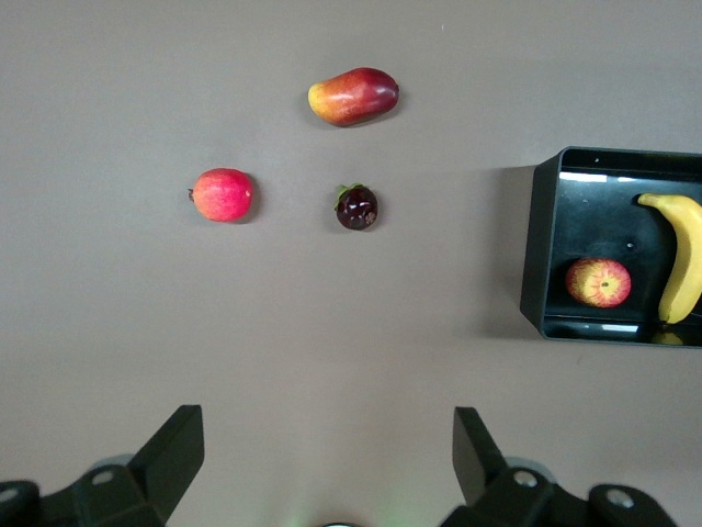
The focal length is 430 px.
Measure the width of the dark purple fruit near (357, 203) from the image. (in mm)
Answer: 56 mm
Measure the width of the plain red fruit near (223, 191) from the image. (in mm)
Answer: 83 mm
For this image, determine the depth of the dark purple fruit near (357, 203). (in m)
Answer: 0.579 m
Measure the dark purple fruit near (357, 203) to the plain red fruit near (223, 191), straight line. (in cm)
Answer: 17.9 cm
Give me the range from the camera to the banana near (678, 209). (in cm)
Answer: 58.3 cm
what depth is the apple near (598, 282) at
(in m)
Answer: 0.567 m
